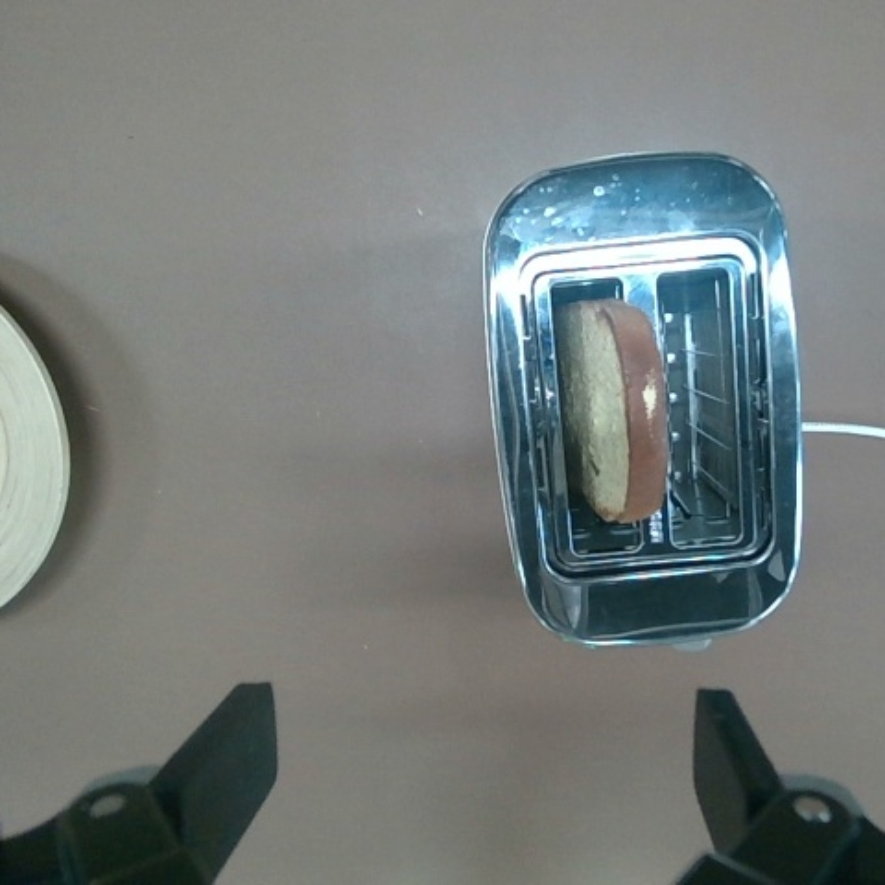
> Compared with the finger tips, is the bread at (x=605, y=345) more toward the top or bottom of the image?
top
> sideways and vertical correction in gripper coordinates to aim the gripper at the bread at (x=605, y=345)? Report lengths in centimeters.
right 4.2; up 8.6
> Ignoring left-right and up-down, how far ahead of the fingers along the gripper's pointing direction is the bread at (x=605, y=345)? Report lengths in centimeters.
16.8
